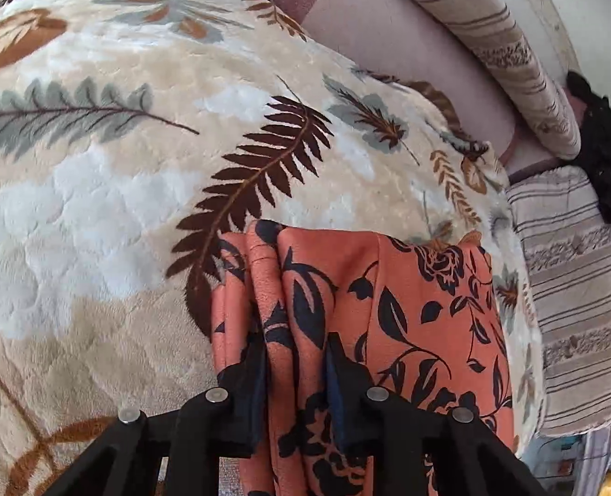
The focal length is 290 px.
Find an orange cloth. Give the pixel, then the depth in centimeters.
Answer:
(422, 301), 15.0 centimeters

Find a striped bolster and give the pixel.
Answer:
[491,42]

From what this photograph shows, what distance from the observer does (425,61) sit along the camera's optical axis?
410mm

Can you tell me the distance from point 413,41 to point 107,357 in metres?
0.575

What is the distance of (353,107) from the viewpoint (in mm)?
300

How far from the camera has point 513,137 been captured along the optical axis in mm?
594

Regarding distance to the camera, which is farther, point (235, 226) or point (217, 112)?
point (217, 112)

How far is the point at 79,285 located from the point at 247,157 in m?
0.127

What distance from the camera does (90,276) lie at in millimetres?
97

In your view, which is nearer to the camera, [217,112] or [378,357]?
[378,357]

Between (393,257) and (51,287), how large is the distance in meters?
0.171

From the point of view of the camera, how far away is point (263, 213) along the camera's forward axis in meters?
0.170

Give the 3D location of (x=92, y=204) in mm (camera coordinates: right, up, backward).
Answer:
(-101, 23, -108)

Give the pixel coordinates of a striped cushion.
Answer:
(579,301)

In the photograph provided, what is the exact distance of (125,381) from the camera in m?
0.090

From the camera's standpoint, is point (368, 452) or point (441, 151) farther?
point (441, 151)

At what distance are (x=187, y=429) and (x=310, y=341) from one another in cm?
5.5

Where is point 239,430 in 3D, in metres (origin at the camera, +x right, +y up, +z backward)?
(-0.017, -0.048, -0.063)

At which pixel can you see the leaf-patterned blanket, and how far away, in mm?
[82, 208], 104 mm

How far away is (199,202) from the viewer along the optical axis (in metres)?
0.145

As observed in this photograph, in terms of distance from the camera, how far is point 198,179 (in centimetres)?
15.0
